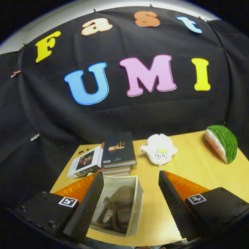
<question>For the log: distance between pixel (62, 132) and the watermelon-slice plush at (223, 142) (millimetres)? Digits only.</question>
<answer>1198</answer>
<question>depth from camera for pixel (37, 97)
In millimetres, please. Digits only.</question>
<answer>787</answer>
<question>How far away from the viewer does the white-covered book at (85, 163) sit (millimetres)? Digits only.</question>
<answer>564</answer>
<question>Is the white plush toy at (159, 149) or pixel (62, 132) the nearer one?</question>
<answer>white plush toy at (159, 149)</answer>
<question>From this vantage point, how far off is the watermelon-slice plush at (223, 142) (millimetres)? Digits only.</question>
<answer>408</answer>
